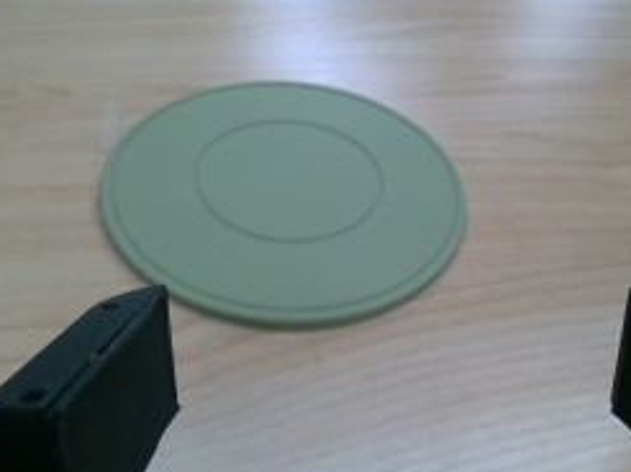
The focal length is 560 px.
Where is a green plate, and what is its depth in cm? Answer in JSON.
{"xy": [283, 201], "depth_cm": 23.7}
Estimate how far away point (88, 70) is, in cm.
29.3
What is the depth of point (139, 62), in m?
0.303
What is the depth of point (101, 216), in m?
0.226
